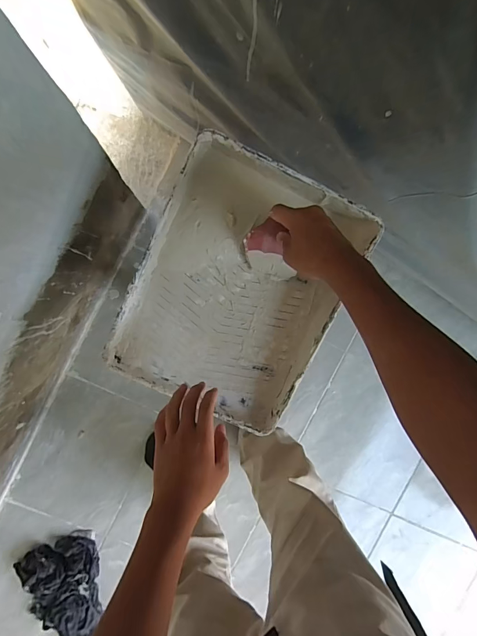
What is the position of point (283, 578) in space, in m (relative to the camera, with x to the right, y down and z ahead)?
(0.068, 0.395, 0.525)

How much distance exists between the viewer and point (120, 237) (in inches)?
31.72

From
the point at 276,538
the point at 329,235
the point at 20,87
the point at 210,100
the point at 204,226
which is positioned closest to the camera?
the point at 20,87

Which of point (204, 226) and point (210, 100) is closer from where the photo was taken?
point (204, 226)

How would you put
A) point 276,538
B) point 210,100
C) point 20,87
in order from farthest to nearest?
1. point 276,538
2. point 210,100
3. point 20,87

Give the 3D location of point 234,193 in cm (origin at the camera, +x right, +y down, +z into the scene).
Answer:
(-0.5, -17.3, 48.1)

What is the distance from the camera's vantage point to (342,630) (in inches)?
16.53

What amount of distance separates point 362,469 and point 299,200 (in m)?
0.923

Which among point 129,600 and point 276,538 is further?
point 276,538

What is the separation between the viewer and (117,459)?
3.341 feet

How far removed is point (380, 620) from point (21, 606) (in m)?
1.095

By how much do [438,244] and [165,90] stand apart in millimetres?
559

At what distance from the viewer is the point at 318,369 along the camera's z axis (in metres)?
1.035

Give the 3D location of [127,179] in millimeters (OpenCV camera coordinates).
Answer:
(-299, -374, 933)

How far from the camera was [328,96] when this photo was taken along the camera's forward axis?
378mm

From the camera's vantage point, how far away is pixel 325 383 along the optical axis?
1.042 m

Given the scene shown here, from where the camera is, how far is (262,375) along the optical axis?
0.534 metres

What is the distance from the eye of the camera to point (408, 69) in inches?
11.14

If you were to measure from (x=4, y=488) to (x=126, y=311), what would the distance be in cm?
78.7

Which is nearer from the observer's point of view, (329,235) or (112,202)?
(329,235)

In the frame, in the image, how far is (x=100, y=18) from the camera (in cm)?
47.6

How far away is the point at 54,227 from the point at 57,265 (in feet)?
0.281

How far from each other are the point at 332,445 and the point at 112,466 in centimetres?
66.3
